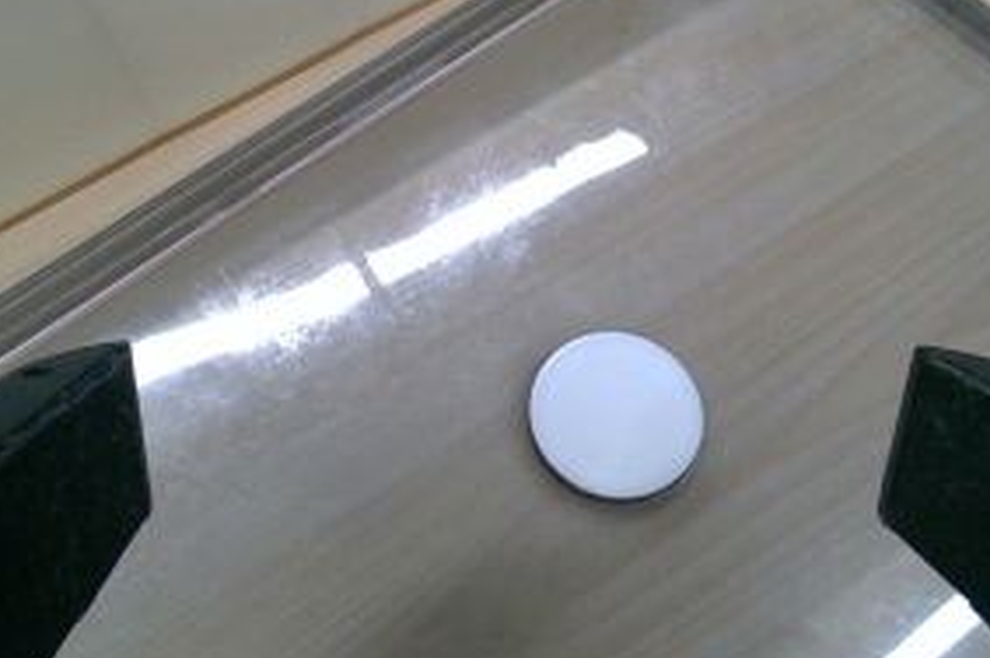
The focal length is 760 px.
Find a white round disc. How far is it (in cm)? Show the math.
Pixel: (613, 400)
Edges: (555, 354), (679, 478)
Span in pixels = √((679 − 555)² + (478 − 354)²) = 175 px
Real span ≈ 3.5 cm
Depth = focal length × real span / span in pixels = 760 × 3.5 / 175 = 15.2 cm
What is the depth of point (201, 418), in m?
0.161
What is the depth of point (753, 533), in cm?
15.3
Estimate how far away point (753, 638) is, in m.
0.146
